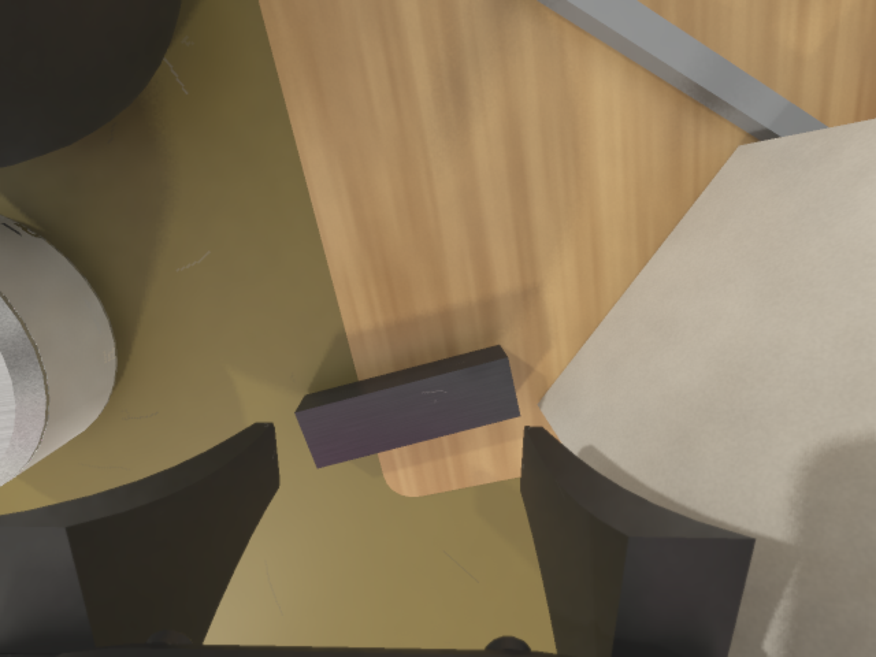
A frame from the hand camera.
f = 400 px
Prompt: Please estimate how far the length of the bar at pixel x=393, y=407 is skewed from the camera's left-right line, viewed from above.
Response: 14 degrees

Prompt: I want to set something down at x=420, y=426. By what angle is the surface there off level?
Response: 0 degrees

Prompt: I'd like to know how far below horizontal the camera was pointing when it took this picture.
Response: 73 degrees

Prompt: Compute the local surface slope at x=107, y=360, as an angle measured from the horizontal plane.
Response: 90 degrees

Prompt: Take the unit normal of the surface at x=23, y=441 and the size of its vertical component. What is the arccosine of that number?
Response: 45 degrees

